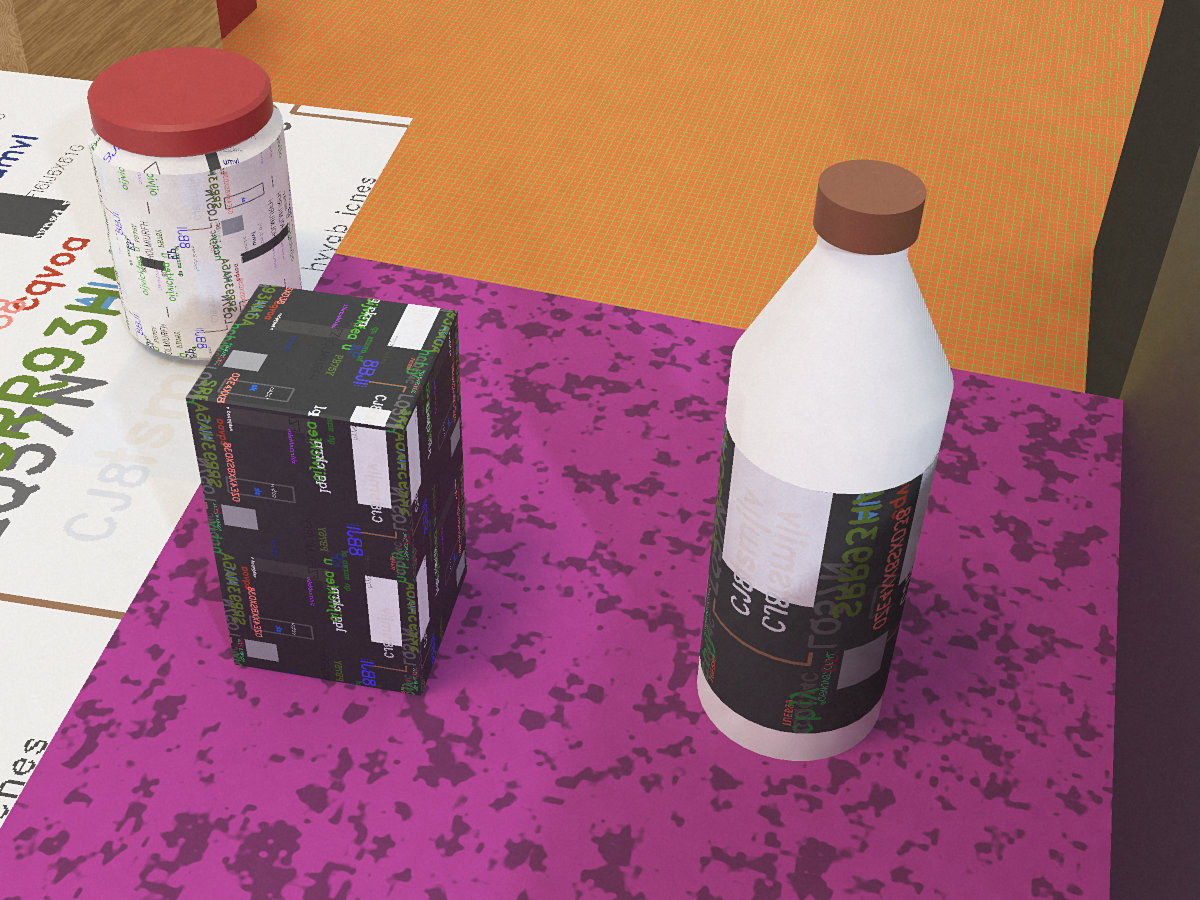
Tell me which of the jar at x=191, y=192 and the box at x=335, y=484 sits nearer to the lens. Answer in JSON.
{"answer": "box"}
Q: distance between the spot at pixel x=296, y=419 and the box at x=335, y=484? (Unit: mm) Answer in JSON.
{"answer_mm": 27}
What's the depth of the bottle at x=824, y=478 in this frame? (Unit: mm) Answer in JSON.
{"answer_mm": 450}
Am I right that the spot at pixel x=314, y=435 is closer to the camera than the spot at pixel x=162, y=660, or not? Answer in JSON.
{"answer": true}
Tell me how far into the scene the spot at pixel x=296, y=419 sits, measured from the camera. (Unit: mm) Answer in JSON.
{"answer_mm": 476}
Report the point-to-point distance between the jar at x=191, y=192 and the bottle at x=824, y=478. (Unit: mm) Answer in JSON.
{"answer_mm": 324}
